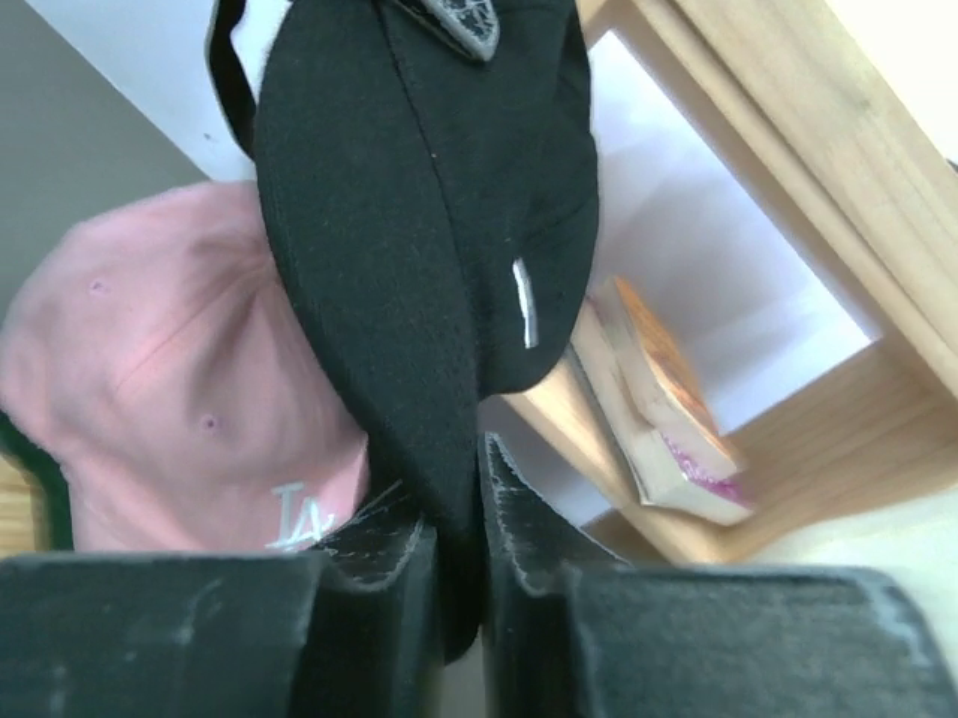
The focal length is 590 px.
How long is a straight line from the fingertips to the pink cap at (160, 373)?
11.6 centimeters
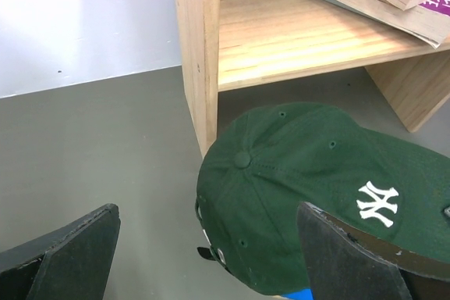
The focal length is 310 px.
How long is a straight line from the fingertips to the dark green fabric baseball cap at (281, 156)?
11.0 centimeters
